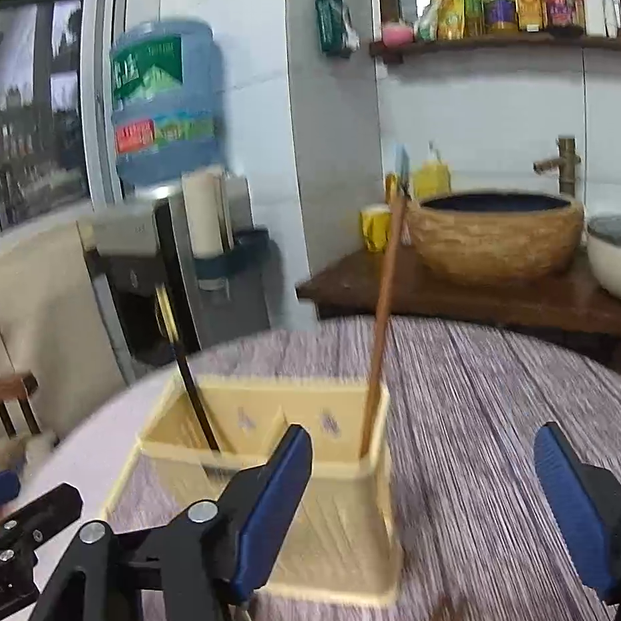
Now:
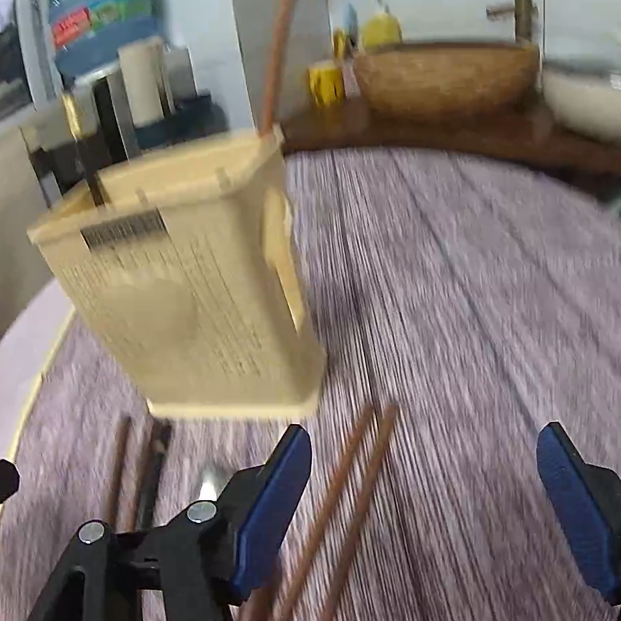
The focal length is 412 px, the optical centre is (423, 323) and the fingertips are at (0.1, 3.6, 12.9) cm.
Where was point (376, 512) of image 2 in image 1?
out of view
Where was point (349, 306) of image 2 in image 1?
[420, 501]
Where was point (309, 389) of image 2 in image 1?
[390, 581]
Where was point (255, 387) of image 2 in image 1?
[343, 576]
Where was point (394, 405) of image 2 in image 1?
[464, 599]
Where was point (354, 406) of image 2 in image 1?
[429, 599]
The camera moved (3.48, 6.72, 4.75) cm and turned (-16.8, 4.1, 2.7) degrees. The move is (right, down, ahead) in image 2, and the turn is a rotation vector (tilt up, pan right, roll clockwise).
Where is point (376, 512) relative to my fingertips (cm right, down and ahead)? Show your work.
Match in image 1: out of view, so can't triangulate
Depth ≈ 19.8 cm
Right of the camera ≈ -2.5 cm
Down from the camera ≈ 9.8 cm
From the fingertips = (right, down, depth) − fingertips = (-2.5, 9.8, 19.8) − (0.1, 3.6, 12.9) = (-2.6, 6.2, 6.9) cm
If I closed now, would that point be between the fingertips? no
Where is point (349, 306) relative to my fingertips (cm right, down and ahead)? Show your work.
Match in image 1: (420, 501)
Lens distortion: too large to triangulate
Depth ≈ 31.9 cm
Right of the camera = (x − centre x) × depth ÷ focal length = (349 − 423) × 31.9 ÷ 412 = -5.7 cm
Down from the camera = (y − centre y) × depth ÷ focal length = (306 − 323) × 31.9 ÷ 412 = -1.3 cm
From the fingertips = (right, down, depth) − fingertips = (-5.7, -1.3, 31.9) − (0.1, 3.6, 12.9) = (-5.8, -4.9, 19.0) cm
If I closed now, would that point be between the fingertips? no
